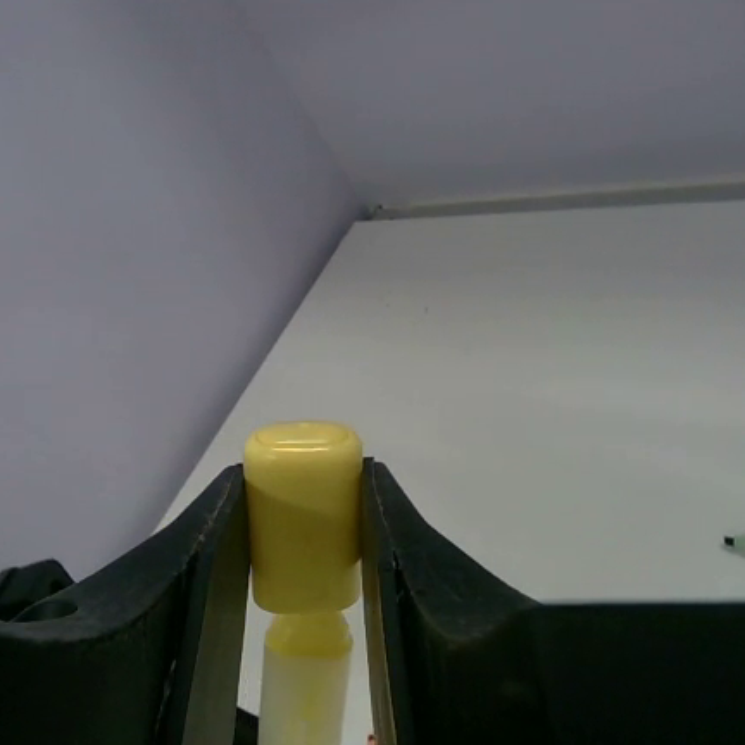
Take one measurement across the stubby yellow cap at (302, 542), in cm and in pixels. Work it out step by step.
Real size: about 4.2 cm
Edge pixels: (302, 423), (302, 613)
Apparent size = 613 - 423 = 190 px
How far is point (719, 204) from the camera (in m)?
0.56
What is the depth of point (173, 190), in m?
0.70
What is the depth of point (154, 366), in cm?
70.6
